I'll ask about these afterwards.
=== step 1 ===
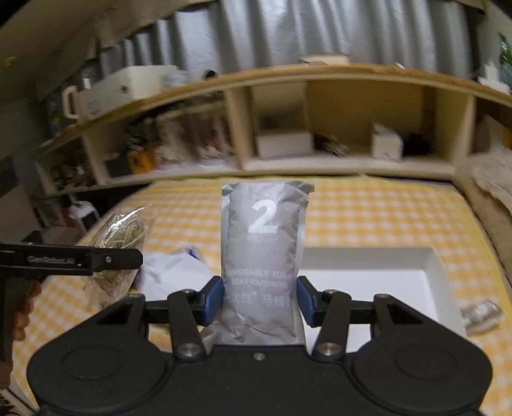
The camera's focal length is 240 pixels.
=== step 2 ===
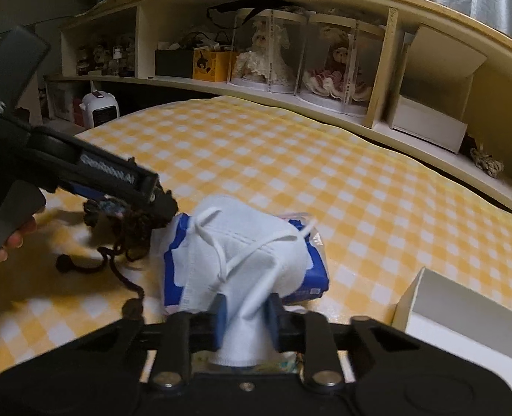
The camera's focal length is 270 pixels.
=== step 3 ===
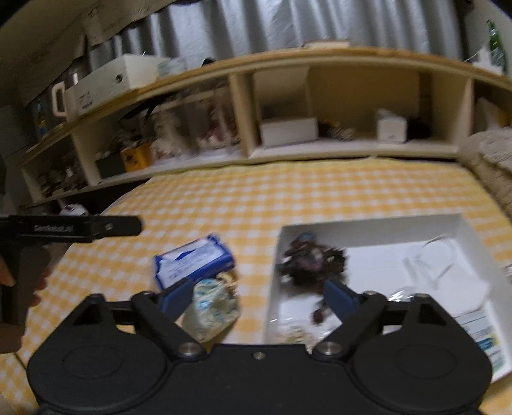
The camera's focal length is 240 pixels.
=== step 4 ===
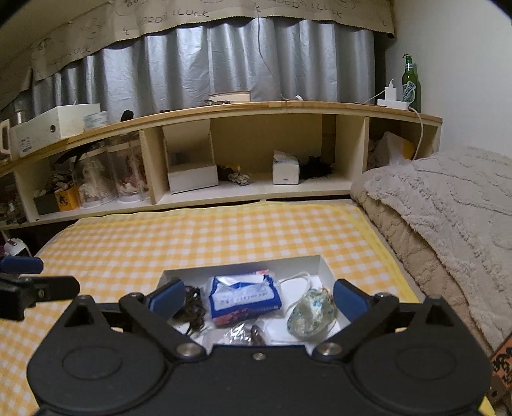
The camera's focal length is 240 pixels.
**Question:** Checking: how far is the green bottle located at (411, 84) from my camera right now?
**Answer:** about 68.6cm

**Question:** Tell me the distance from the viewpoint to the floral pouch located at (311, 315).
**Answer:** about 32.4cm

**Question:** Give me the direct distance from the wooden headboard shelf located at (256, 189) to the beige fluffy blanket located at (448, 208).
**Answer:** about 57.1cm

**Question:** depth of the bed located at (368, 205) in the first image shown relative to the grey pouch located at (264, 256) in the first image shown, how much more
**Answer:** about 37.2cm

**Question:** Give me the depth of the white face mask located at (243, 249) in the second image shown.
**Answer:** about 14.0cm

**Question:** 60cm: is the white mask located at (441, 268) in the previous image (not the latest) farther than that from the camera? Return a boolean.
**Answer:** false

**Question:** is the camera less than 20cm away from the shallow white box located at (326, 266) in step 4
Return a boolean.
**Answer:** false

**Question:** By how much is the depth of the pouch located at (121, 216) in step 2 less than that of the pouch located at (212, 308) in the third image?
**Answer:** 4.9cm

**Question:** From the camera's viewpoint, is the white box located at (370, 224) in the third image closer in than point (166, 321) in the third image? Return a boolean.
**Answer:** false

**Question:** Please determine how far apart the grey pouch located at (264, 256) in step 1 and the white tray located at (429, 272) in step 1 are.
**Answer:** about 33.9cm

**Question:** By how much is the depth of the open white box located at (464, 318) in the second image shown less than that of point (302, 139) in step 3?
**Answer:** 51.1cm

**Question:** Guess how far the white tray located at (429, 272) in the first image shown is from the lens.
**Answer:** about 31.6cm

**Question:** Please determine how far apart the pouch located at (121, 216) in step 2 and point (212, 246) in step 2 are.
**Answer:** about 11.8cm

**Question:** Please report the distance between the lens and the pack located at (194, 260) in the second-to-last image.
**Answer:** about 31.2cm

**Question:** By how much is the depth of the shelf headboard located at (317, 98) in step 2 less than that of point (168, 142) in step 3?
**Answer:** 17.5cm

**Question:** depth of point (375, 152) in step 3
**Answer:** about 58.7cm

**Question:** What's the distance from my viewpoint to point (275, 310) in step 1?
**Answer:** about 12.1cm

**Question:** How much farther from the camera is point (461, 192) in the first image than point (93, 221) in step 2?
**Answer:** 24.8cm

